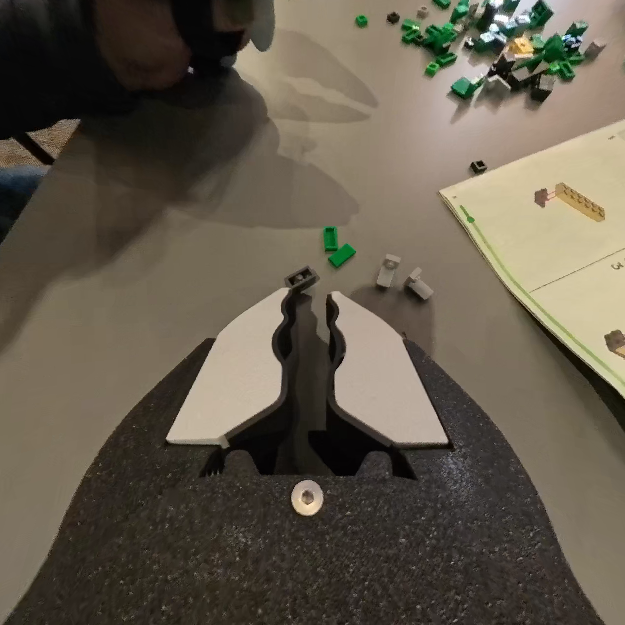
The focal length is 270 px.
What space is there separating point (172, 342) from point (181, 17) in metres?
0.161

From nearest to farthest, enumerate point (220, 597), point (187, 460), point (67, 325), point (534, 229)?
point (220, 597), point (187, 460), point (67, 325), point (534, 229)

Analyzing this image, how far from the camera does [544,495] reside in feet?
0.420

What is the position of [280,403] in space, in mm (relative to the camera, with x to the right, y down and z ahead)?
(-9, 24, 71)

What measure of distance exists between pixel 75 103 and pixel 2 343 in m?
0.166

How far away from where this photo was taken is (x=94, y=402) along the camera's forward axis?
13.7cm

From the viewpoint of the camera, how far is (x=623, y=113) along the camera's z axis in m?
0.205

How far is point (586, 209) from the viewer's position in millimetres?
177

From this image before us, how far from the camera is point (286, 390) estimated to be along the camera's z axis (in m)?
0.075

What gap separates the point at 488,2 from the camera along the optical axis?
216 mm

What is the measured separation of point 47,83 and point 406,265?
258mm

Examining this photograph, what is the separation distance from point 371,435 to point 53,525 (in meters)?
0.158

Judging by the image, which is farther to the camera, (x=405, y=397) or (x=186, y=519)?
(x=405, y=397)

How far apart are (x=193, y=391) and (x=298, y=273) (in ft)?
0.306

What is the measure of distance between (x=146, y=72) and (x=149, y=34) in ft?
0.100

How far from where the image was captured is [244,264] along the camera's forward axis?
0.162m

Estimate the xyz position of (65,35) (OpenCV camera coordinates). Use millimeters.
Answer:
(-144, -162, 155)

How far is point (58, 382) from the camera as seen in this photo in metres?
0.139

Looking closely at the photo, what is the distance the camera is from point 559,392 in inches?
5.62

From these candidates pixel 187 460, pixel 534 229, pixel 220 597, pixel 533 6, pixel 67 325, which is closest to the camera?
pixel 220 597

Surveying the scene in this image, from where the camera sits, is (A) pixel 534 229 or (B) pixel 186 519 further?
(A) pixel 534 229

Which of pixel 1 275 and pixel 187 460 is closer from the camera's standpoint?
pixel 187 460

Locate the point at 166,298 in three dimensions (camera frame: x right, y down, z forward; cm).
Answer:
(-8.5, -0.8, 15.5)
